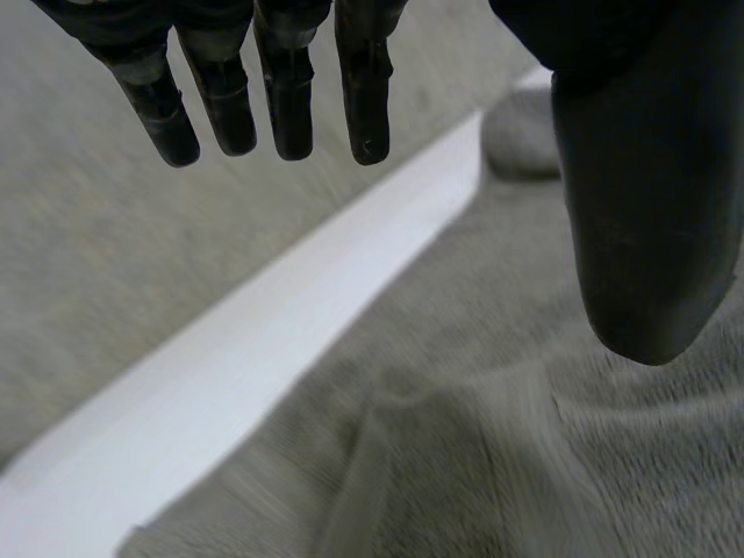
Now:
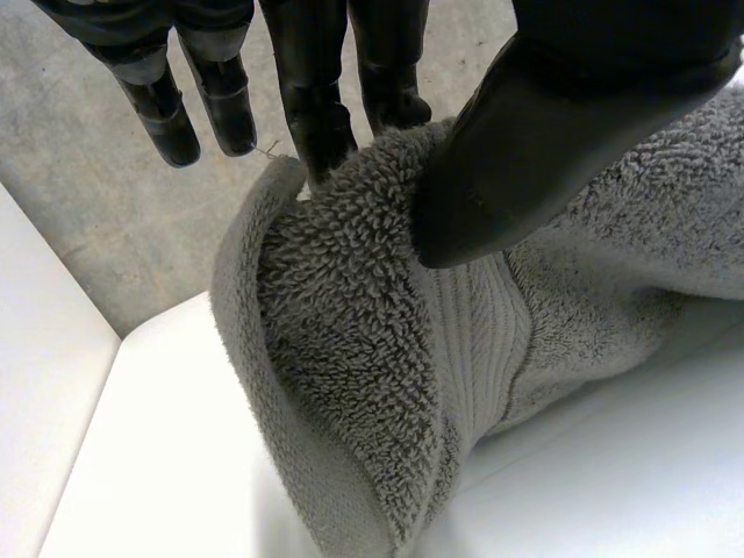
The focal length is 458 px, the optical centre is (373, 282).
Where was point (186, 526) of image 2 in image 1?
out of view
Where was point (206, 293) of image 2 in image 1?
[101, 395]
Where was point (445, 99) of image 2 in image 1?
[333, 126]
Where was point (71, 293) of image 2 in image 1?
out of view
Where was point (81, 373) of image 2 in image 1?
out of view
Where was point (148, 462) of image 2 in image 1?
out of view
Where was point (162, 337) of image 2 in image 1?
[43, 466]
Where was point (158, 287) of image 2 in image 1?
[39, 402]
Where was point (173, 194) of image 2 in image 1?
[35, 290]
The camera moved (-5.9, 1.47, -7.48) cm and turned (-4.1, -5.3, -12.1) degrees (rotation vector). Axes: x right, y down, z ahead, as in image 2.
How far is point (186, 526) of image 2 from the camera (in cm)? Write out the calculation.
Same point in image 1: out of view, so can't triangulate
Depth by eye ≈ 31.3 cm
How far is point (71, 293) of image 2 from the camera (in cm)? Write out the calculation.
Same point in image 1: out of view, so can't triangulate
Depth by eye ≈ 60.4 cm
